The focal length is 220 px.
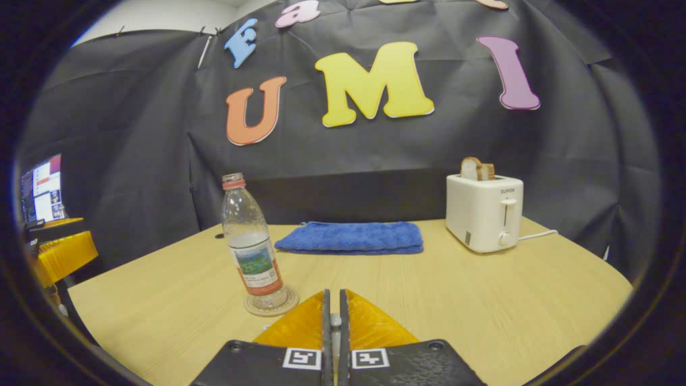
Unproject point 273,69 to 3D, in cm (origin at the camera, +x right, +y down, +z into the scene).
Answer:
(-29.3, -60.8, 74.9)

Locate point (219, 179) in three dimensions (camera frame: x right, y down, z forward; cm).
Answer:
(-55.5, -7.0, 85.6)

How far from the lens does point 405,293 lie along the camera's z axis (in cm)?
28.1

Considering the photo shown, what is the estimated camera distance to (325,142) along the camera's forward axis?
687 mm

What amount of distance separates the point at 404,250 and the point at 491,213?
0.659ft

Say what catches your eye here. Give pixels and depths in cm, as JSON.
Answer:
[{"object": "coaster", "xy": [270, 304], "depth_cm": 25.5}]

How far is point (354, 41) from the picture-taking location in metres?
0.602

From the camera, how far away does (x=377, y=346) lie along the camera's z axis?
7.1 cm

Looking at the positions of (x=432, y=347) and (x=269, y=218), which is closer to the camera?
(x=432, y=347)

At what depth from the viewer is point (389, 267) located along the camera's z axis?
377 mm

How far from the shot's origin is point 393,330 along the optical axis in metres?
0.084

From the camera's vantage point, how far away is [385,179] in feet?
2.074

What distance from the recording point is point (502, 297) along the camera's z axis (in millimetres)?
207

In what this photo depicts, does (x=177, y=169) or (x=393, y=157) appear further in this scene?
(x=177, y=169)

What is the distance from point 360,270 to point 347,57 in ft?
2.464

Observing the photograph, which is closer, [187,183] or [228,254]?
[228,254]

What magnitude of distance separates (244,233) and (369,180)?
472mm

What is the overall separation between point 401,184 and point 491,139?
32.0 cm
